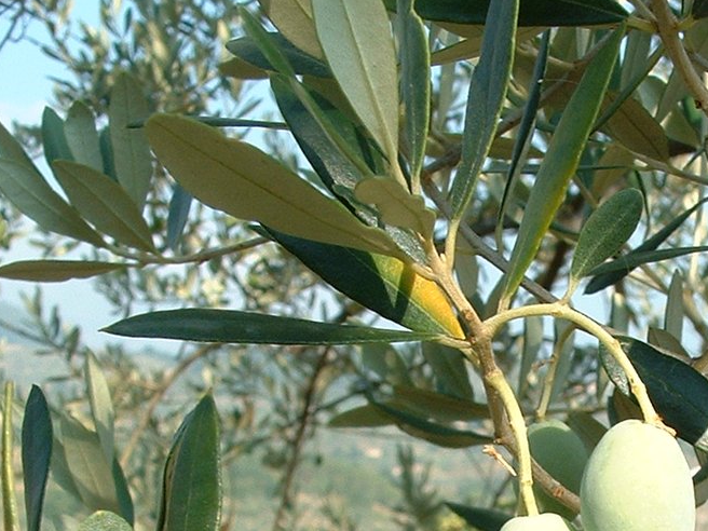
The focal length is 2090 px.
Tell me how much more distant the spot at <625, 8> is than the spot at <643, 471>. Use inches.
Around 2.5 in deeper.
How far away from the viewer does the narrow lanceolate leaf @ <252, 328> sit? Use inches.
13.2 in.
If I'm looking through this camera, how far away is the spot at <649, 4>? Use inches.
The spot at <649, 4> sits about 14.7 in away.
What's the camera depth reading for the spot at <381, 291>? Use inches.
It's about 12.8 in away.
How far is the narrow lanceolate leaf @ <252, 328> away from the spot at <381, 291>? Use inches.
It comes to 0.9 in.
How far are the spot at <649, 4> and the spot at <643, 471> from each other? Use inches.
~4.1 in
